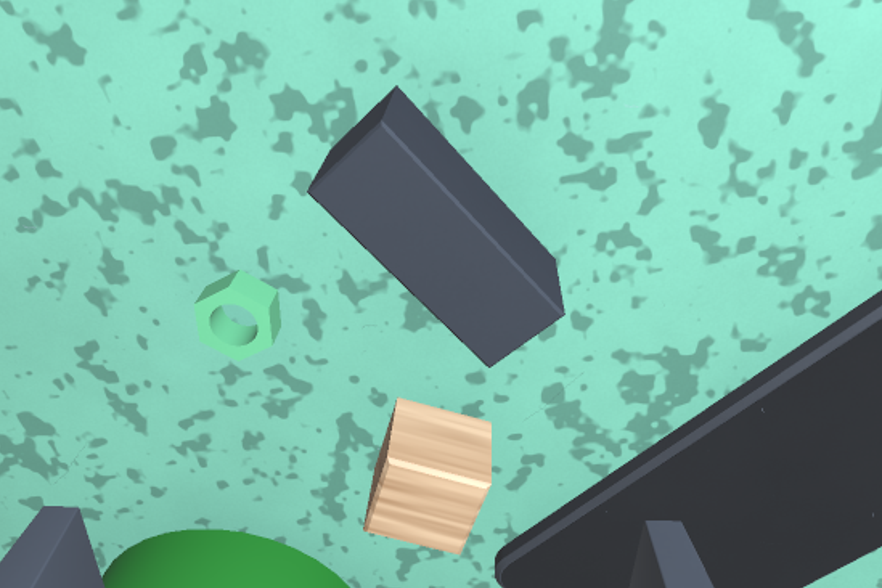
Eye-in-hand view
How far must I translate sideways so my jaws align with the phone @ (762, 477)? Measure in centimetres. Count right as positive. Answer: 10.1
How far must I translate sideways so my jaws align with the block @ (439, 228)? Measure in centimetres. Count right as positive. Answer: 1.1
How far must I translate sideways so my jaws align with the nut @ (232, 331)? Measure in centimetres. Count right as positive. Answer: -4.5
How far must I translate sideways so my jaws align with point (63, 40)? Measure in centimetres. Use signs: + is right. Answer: -7.4
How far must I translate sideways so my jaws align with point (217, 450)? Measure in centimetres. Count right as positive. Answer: -5.7
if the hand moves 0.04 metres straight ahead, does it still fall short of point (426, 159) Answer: yes
